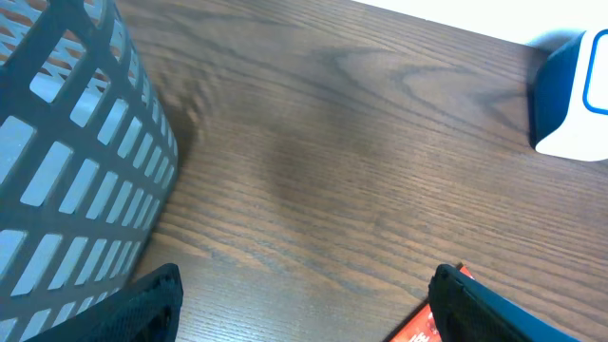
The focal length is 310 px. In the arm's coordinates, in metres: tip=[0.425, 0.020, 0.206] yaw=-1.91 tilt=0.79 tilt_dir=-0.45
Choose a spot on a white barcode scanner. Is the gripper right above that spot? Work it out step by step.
White barcode scanner: at (571, 89)
Spot straight below the gripper: (280, 275)
Offset right in the picture ≈ 0.287 m
Offset up in the picture ≈ 0.181 m
Picture right, in the arm's axes = (cos(yaw), sin(yaw)) = (cos(-1.91), sin(-1.91)) = (-0.333, -0.943)
Picture up, in the arm's axes = (-sin(yaw), cos(yaw)) = (0.943, -0.333)
Move = offset right × picture right + offset up × picture up = 0.287 × (-0.333, -0.943) + 0.181 × (0.943, -0.333) = (0.075, -0.331) m
New position = tip + move = (0.425, 0.020) + (0.075, -0.331) = (0.500, -0.311) m
Length of the move = √(0.075² + (-0.331)²) = 0.339 m
Lined up (within 0.02 m)? 0.339 ≥ 0.02, so no
